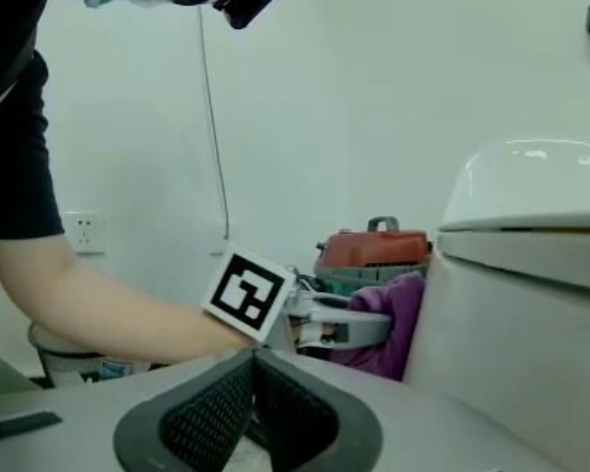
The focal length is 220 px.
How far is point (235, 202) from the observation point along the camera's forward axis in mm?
597

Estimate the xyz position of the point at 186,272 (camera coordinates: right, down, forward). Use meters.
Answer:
(-0.270, 0.093, 0.503)

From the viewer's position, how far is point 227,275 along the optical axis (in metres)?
0.185

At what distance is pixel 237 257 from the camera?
0.615ft

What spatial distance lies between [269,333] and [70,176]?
505mm

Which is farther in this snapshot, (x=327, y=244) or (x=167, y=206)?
(x=327, y=244)

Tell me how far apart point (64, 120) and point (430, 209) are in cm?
110.2

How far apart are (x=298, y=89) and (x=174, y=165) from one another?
58.1 cm

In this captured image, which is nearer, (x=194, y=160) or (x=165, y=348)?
(x=165, y=348)

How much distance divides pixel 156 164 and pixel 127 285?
297 mm

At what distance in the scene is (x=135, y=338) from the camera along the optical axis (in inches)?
6.25

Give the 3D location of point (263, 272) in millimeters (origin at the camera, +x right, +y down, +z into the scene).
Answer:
(-26, 31, 185)

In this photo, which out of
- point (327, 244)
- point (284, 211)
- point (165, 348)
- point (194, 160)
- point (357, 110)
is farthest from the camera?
point (357, 110)

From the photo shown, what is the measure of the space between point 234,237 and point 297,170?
0.336 metres

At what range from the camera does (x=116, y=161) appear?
375 millimetres

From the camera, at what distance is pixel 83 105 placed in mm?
311

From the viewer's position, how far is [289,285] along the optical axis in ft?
0.600

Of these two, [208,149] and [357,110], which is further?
[357,110]

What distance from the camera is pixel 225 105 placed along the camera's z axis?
1.849 feet

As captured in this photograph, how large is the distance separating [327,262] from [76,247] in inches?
22.96

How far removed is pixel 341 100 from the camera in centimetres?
96.0

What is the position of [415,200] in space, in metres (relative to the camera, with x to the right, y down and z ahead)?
(0.456, -0.130, 0.805)

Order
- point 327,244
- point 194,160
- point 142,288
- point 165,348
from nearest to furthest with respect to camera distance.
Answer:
point 165,348 → point 142,288 → point 194,160 → point 327,244
